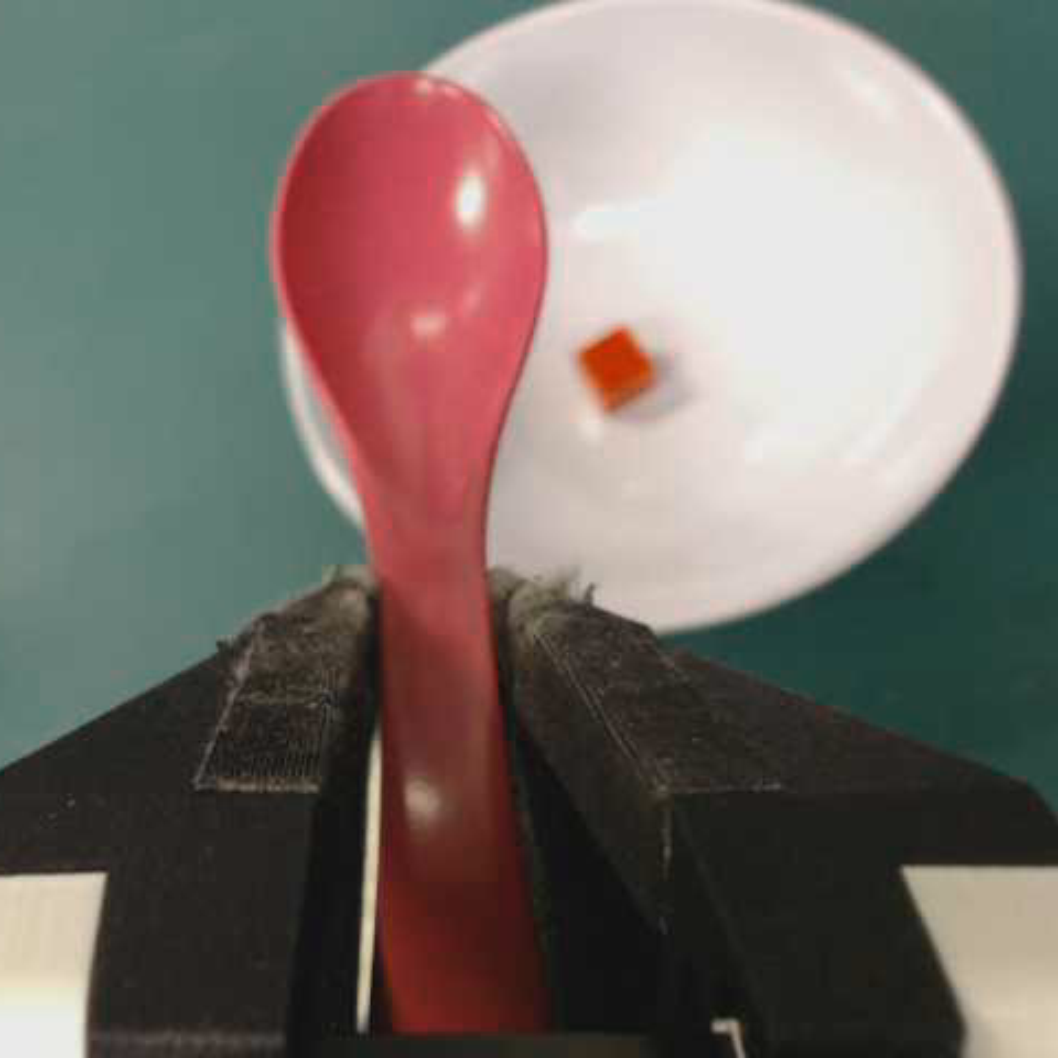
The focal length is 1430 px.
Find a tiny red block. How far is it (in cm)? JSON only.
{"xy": [616, 366], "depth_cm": 34.5}
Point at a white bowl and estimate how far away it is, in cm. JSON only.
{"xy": [821, 488], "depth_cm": 31.6}
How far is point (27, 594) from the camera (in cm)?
38.8
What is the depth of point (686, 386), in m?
0.354
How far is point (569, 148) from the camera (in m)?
0.356
